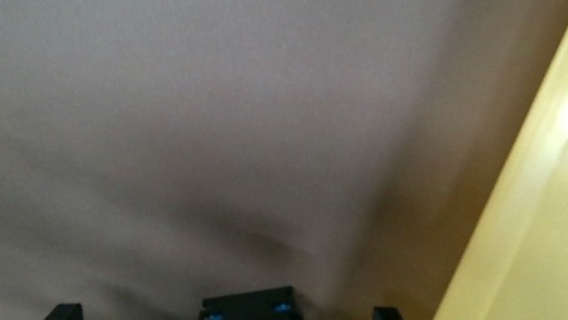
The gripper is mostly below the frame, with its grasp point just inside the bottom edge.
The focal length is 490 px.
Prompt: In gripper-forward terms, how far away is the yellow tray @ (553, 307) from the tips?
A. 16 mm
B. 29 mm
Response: A.

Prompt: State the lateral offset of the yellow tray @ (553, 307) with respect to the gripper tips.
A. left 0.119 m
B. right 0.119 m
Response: B.

